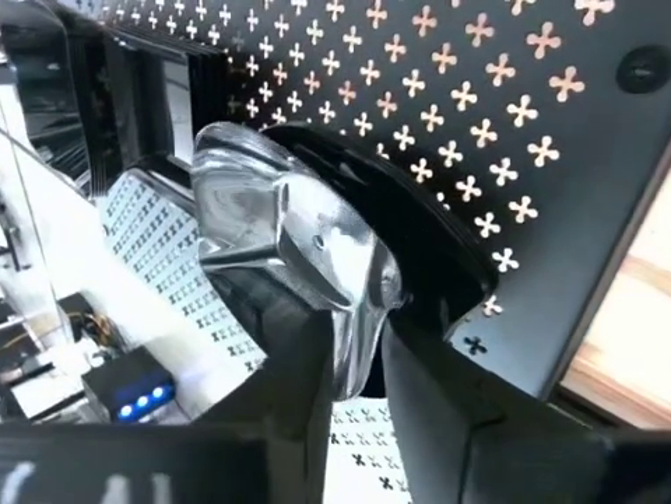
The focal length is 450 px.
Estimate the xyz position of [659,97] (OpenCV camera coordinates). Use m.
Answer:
(0.066, -0.031, 0.093)

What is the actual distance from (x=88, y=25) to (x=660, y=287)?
297 mm

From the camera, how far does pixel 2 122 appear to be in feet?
13.193

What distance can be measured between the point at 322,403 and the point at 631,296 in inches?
9.04

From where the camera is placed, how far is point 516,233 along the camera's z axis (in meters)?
0.124

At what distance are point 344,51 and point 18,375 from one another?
4602 millimetres

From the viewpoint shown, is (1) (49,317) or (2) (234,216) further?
(1) (49,317)

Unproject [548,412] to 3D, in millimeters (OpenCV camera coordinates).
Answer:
(29, 22, 62)

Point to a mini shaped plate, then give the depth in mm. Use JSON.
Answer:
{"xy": [291, 230], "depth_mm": 121}

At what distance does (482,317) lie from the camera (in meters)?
0.140

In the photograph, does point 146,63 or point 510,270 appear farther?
point 146,63

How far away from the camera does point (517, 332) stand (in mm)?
133

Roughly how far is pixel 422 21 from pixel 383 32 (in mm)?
13

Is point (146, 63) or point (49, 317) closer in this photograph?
point (146, 63)

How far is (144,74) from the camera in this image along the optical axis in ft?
0.611

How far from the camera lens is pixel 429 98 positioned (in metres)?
0.127

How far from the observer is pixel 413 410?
0.261 ft

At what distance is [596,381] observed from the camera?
26.5cm
